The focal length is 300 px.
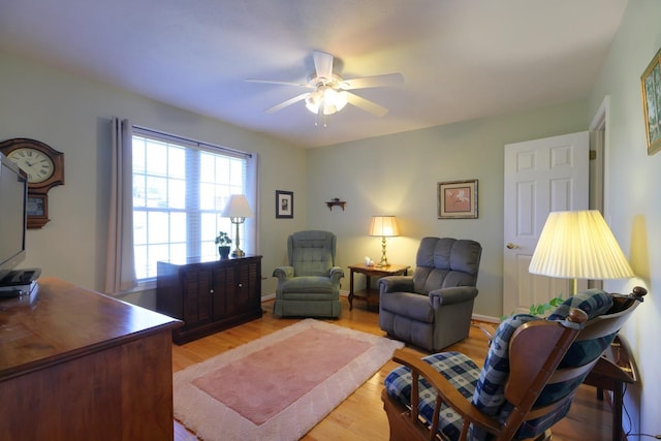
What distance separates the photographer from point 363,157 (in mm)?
4648

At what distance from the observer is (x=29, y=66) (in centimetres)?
243

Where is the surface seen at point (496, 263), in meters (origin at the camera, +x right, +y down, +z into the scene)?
(1.95, 0.51, 3.58)

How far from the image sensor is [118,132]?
113 inches

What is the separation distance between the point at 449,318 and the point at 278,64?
2659mm

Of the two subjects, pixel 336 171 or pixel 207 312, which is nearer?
pixel 207 312

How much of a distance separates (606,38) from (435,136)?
2.00m

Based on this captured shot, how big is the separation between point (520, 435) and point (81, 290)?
2.03m

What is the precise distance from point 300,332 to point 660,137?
3009mm

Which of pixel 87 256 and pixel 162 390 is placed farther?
pixel 87 256

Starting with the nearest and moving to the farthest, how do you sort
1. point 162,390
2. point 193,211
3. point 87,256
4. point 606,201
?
point 162,390
point 606,201
point 87,256
point 193,211

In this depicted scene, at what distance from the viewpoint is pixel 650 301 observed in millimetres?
1406

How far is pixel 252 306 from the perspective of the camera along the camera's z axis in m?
3.70

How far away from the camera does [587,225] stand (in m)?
1.52

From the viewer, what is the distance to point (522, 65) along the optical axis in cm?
245

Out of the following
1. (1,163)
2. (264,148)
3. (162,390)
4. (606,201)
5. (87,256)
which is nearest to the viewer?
(162,390)

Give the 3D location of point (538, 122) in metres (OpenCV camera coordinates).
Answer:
(2.30, -1.08, 3.36)

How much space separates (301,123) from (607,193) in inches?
124

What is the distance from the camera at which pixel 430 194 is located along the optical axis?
4.05m

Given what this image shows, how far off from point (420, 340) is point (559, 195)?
2.04 metres

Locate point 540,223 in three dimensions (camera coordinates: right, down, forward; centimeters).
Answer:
(220, 3, 318)

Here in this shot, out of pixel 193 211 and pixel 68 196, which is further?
pixel 193 211

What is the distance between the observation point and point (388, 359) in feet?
8.63
